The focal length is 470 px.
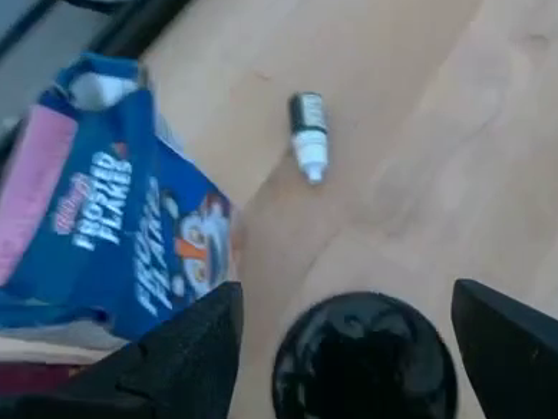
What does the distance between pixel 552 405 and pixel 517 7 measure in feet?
0.886

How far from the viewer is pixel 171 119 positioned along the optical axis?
0.269 metres

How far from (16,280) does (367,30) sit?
0.235 metres

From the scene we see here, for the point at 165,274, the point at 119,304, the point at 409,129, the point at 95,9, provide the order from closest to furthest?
the point at 119,304 < the point at 165,274 < the point at 409,129 < the point at 95,9

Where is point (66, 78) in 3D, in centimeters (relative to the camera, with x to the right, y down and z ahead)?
(-6.3, -3.9, 14.1)

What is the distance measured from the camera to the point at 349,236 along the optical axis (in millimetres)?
230

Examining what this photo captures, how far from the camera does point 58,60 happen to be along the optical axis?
4.734 feet

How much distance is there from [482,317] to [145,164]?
0.095 meters

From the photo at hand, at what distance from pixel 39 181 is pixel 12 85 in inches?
60.78

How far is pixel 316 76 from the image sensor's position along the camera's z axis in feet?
0.881

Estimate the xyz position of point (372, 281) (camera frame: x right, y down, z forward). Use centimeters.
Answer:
(4.5, 3.5, 22.0)

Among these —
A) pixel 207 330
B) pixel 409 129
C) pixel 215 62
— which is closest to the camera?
pixel 207 330

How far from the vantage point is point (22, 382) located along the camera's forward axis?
0.129m

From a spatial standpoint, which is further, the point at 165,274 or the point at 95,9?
the point at 95,9

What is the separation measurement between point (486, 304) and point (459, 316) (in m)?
0.014

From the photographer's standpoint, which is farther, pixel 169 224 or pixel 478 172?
pixel 478 172

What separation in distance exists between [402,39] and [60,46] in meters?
1.460

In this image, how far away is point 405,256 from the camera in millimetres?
224

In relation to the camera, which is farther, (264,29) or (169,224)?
(264,29)

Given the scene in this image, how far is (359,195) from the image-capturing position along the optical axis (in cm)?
23.8

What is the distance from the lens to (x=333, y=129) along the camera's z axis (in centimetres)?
25.4

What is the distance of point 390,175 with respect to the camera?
241mm

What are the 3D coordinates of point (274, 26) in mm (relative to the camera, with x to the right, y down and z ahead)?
(-2, -112, 285)
